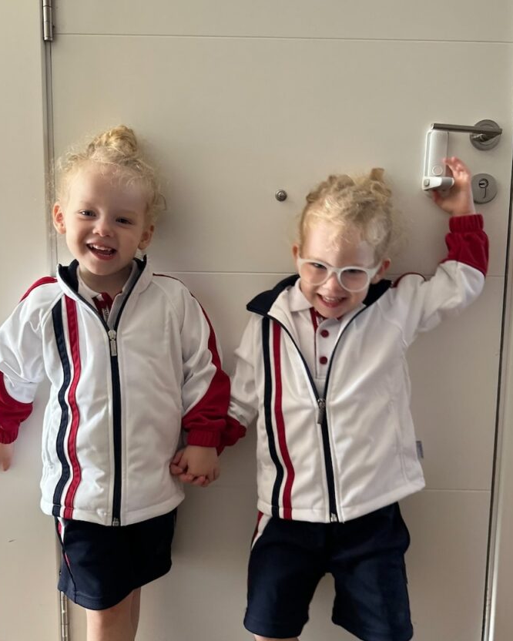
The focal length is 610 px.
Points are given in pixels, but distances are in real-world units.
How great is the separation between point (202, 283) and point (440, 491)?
733 mm

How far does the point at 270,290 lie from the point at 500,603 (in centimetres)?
92

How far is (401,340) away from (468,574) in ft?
2.04

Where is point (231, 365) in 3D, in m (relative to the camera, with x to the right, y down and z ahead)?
(-0.06, 0.10, 1.40)

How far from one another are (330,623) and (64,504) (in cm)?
71

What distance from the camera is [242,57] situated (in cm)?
131

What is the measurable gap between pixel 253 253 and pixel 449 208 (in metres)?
0.44

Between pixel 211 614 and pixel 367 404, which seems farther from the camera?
pixel 211 614

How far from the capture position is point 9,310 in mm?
1374

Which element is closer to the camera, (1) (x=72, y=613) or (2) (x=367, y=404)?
(2) (x=367, y=404)

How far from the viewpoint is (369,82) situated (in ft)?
4.30

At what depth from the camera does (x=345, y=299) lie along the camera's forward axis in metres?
1.23

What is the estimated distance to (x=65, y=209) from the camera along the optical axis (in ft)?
4.14

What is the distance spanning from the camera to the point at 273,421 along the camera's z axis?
128cm

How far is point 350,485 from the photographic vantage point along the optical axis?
4.04 feet

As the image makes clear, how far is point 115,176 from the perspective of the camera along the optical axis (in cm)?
122

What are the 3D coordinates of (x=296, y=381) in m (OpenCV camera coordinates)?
(0.08, 0.13, 1.27)

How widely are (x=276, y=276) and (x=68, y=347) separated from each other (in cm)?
47

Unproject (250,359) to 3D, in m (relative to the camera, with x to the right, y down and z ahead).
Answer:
(-0.01, 0.08, 1.33)

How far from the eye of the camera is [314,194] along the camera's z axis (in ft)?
4.22
